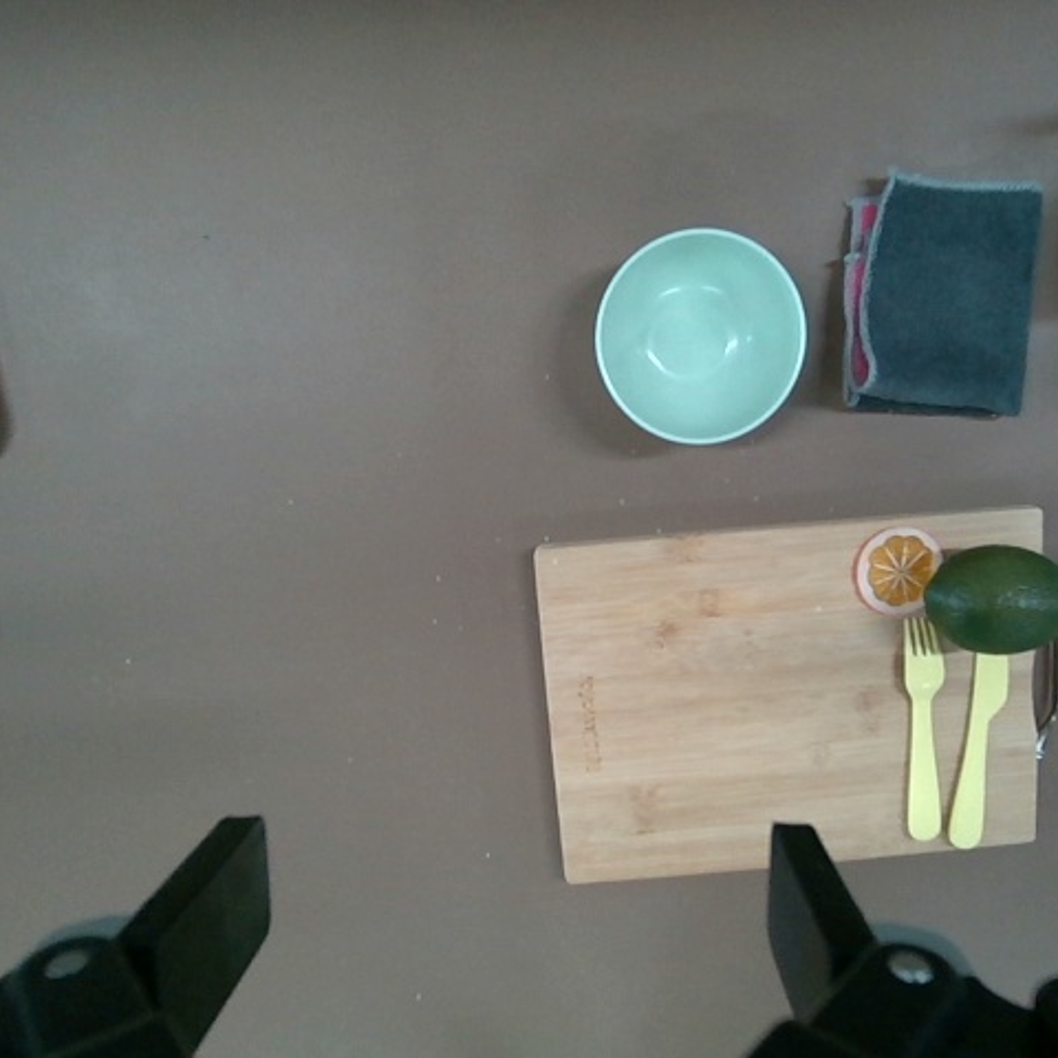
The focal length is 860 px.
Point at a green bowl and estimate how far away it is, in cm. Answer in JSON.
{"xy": [702, 336], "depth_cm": 52.4}
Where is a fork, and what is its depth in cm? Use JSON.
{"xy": [922, 726], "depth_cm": 57.0}
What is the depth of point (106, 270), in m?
0.527
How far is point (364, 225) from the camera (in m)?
0.524
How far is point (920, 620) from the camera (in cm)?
55.5
